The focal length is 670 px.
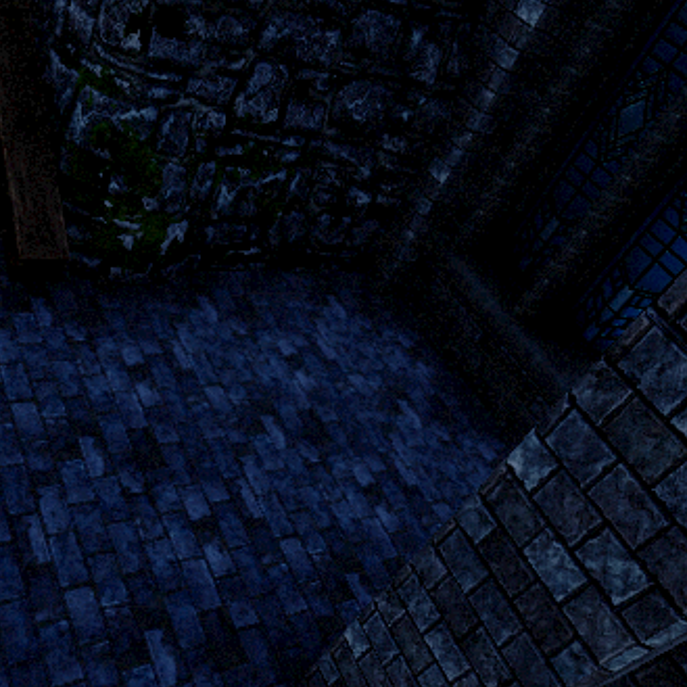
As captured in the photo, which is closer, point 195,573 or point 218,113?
point 195,573

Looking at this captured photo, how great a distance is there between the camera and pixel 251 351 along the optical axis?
6.00 m

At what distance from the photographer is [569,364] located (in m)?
6.26

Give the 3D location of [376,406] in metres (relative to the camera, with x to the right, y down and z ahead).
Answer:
(0.28, 0.61, 6.18)

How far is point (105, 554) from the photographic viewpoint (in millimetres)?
3944

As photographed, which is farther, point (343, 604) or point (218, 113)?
point (218, 113)

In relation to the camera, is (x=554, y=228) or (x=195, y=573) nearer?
(x=195, y=573)

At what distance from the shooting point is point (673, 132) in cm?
548

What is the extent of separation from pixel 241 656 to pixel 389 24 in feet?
17.2

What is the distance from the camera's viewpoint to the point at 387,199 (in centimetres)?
728

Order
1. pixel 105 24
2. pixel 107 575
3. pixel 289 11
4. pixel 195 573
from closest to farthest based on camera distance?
1. pixel 107 575
2. pixel 195 573
3. pixel 105 24
4. pixel 289 11

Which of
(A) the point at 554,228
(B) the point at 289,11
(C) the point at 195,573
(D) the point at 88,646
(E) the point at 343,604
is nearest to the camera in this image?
(D) the point at 88,646

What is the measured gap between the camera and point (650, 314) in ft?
7.03

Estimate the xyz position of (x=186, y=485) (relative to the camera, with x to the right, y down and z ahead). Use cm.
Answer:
(-113, 103, 460)

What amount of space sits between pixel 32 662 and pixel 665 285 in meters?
5.46

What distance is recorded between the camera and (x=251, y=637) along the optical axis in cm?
395

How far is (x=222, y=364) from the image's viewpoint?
18.8 feet

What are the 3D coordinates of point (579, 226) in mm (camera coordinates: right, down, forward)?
(1928, -921, 5939)

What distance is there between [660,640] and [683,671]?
36cm

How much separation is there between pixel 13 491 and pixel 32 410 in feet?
2.33

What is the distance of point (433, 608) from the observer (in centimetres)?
287

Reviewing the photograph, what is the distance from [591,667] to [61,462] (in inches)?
136

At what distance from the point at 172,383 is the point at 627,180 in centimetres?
394
